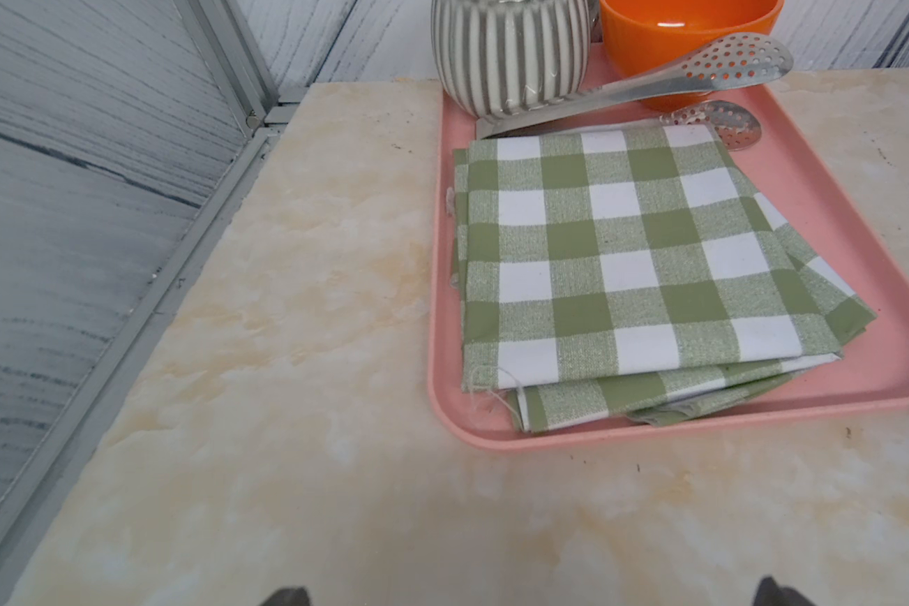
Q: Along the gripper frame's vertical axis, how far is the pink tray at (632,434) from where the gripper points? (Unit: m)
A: 0.023 down
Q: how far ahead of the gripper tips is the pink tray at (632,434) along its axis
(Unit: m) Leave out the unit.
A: 0.080
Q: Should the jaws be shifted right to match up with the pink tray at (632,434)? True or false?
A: True
